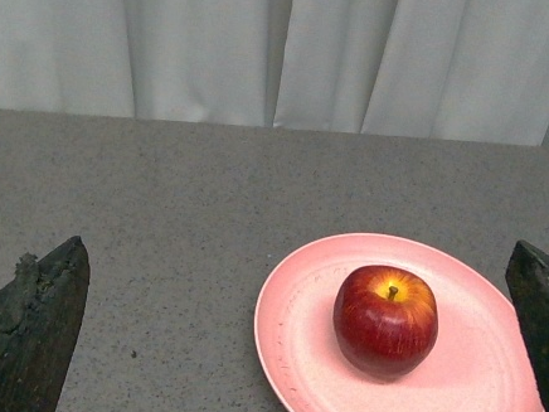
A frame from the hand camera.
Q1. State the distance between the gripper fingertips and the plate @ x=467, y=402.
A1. 355 mm

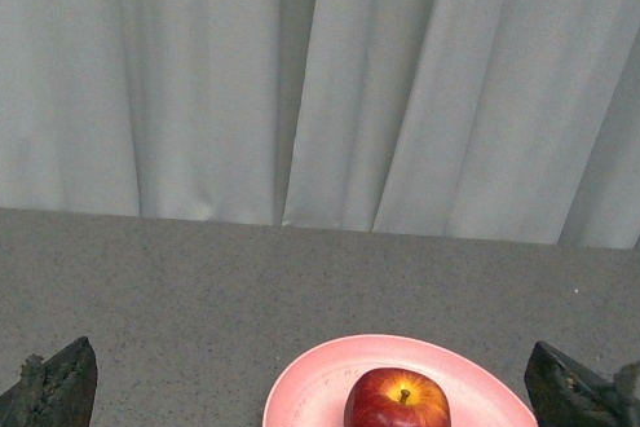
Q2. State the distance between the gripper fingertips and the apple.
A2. 286 mm

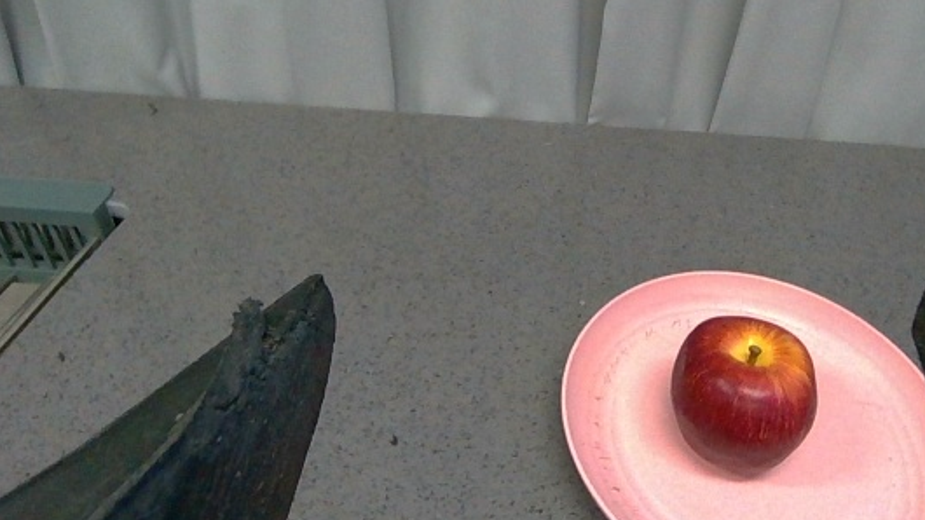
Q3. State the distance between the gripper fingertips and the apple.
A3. 287 mm

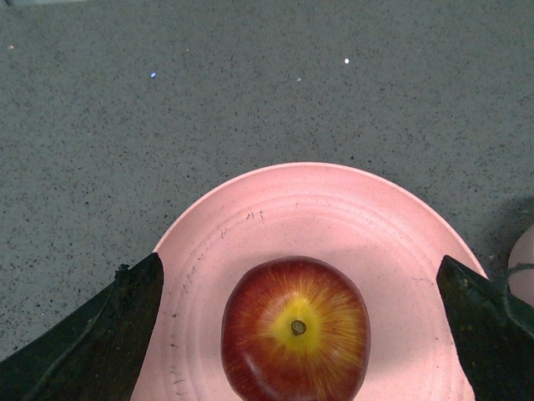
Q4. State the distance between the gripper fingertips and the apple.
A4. 64 mm

